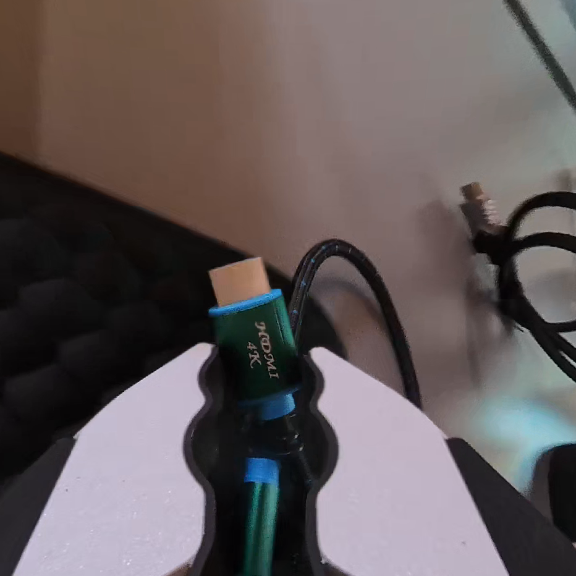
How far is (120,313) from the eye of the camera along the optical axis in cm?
13.6

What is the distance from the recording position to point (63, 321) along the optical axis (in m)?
0.12

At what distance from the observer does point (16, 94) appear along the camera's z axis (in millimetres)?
160

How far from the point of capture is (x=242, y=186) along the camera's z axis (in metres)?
0.22

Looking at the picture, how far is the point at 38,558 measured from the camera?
6.3 centimetres

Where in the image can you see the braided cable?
(388,308)

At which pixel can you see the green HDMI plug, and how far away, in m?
(253, 350), 0.128 m

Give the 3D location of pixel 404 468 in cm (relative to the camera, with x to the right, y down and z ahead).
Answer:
(2.0, 3.2, 8.3)

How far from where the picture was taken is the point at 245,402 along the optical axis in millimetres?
132

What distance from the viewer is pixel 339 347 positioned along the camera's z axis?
20.1cm

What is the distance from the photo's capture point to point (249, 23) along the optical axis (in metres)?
0.26
